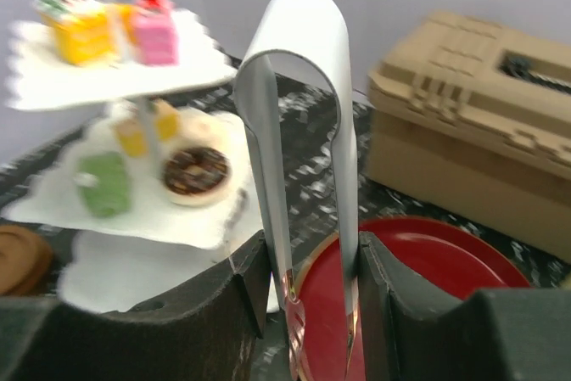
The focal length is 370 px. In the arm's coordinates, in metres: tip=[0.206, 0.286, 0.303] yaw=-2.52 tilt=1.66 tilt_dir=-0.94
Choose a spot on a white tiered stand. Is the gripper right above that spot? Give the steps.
White tiered stand: pixel (51, 85)
Going straight down, the gripper lands: below the image
Error right in the image ≈ -0.192 m
Error up in the image ≈ 0.149 m
Image right, in the arm's axes = (cos(yaw), sin(yaw)) = (cos(-2.52), sin(-2.52)) = (-0.813, -0.582)
Image up, in the arm's axes = (-sin(yaw), cos(yaw)) = (0.582, -0.813)
Move = error right × image right + error up × image up = -0.192 × (-0.813, -0.582) + 0.149 × (0.582, -0.813) = (0.243, -0.009) m
New position = tip + move = (0.206, 0.286) + (0.243, -0.009) = (0.449, 0.277) m
Distance to move = √(0.243² + (-0.009)²) = 0.243 m
Lined up (within 0.02 m)? 0.243 ≥ 0.02, so no
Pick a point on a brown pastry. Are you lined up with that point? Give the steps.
Brown pastry: pixel (196, 170)
Going straight down, the gripper lands: below the image
Error right in the image ≈ -0.117 m
Error up in the image ≈ 0.177 m
Image right, in the arm's axes = (cos(yaw), sin(yaw)) = (cos(-2.52), sin(-2.52)) = (-0.813, -0.582)
Image up, in the arm's axes = (-sin(yaw), cos(yaw)) = (0.582, -0.813)
Move = error right × image right + error up × image up = -0.117 × (-0.813, -0.582) + 0.177 × (0.582, -0.813) = (0.198, -0.076) m
New position = tip + move = (0.206, 0.286) + (0.198, -0.076) = (0.404, 0.210) m
Distance to move = √(0.198² + (-0.076)²) = 0.212 m
Lined up (within 0.02 m)? 0.212 ≥ 0.02, so no
